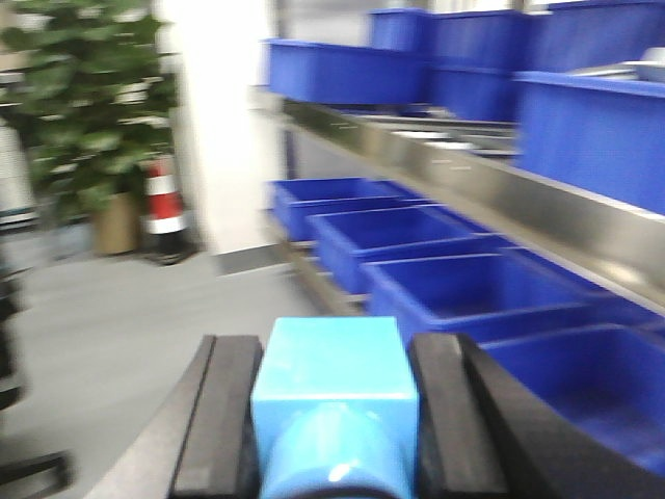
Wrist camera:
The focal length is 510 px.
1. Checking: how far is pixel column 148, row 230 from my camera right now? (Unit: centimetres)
267.1 cm
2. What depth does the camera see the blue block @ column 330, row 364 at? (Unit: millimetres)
100 mm
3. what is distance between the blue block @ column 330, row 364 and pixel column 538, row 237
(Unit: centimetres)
72.2 cm
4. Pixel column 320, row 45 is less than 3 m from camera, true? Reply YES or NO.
YES
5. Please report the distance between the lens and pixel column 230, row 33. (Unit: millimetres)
1969 mm
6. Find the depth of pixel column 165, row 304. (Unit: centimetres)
223.8 cm
